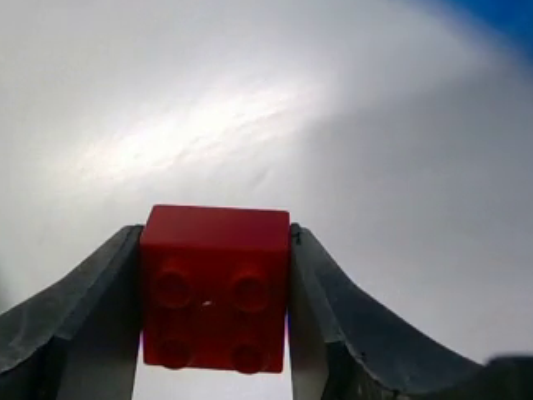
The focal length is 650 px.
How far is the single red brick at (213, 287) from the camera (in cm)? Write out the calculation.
Real size ≈ 3.5 cm
Endpoints: (209, 369), (217, 208)
Apparent size = √((217 − 209)² + (369 − 208)²) = 161 px
Depth = focal length × real size / apparent size = 650 × 3.5 / 161 = 14.1 cm
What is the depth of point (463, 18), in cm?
25.1
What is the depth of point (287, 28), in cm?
26.7
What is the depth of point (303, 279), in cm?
11.0
